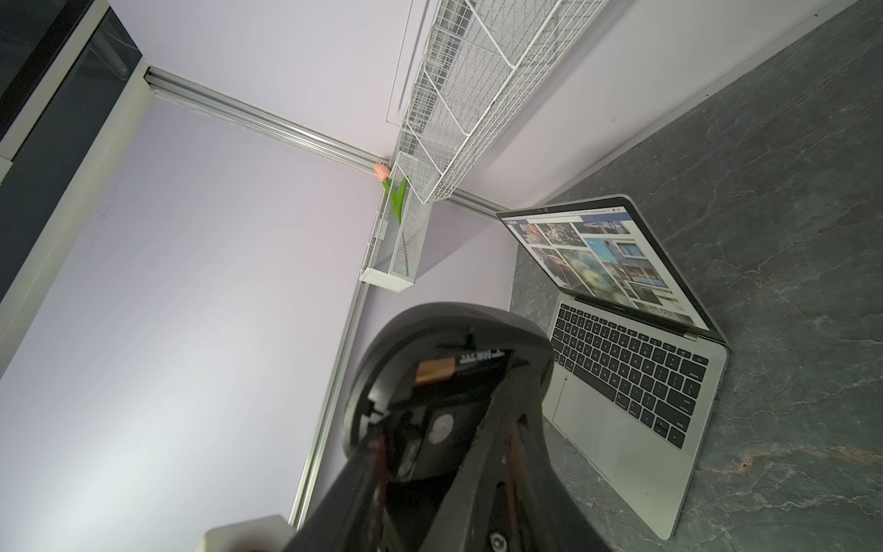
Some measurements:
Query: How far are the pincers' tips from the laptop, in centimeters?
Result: 43.5 cm
